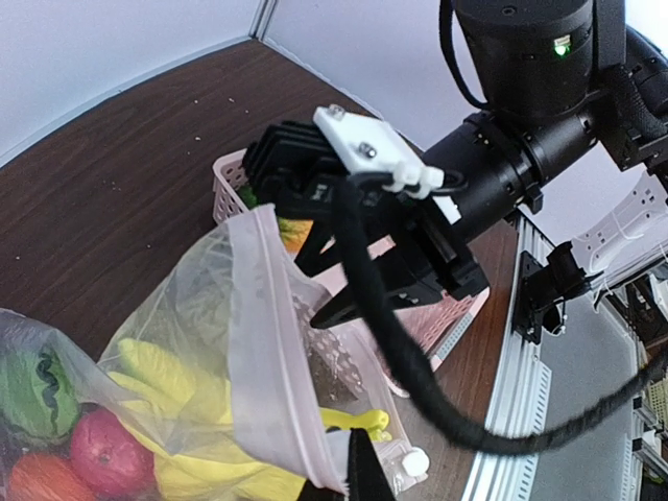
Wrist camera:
Query: Going by depth from the camera, is the spot at (143, 473) the nearer one relative to the spot at (255, 126)? Yes or no?
Result: Yes
Query: Which is closer to where the photo was taken from, the spot at (264, 75) or the spot at (439, 197)? Answer in a sentence.
Result: Checking the spot at (264, 75) against the spot at (439, 197), the one with less depth is the spot at (439, 197).
Query: Depth-wise, which is further back, the spot at (533, 137) or the spot at (601, 294)? Answer in a sentence.
Result: Of the spot at (533, 137) and the spot at (601, 294), the camera is farther from the spot at (601, 294).
Query: How far is the spot at (255, 126) located from the spot at (533, 137)? Answer in a sentence.
Result: The straight-line distance between the spot at (255, 126) and the spot at (533, 137) is 43.6 centimetres.
Query: does the camera sit more than 30 centimetres from the spot at (329, 61)
Yes or no?
Result: Yes
Query: What's the length of the vector from the spot at (329, 61) to the spot at (264, 75)? Answer in a sentence.
Result: The spot at (329, 61) and the spot at (264, 75) sit about 16.4 centimetres from each other.
